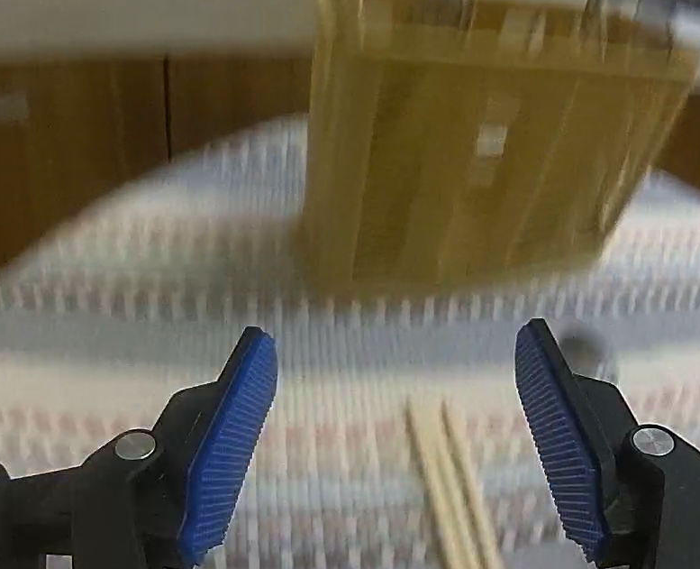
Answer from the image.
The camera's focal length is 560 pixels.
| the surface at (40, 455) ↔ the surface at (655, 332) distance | 33.0 centimetres. |
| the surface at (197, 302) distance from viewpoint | 27.8 centimetres. |
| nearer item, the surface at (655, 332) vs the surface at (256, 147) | The surface at (655, 332). |
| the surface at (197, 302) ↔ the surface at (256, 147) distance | 13.5 centimetres. |
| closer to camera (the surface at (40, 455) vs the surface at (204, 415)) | The surface at (204, 415). |
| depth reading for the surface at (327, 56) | 21.1 centimetres. |
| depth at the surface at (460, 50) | 18.5 centimetres. |
